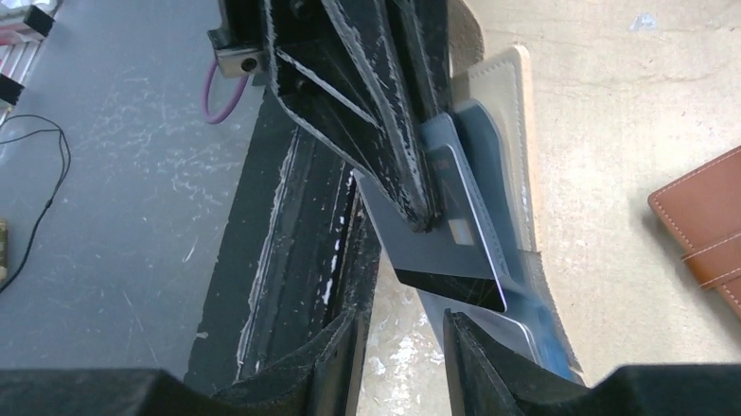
### Fingertips to the brown wallet at x=728, y=208, what's the distance? Give it in inches.
8 inches in a straight line.

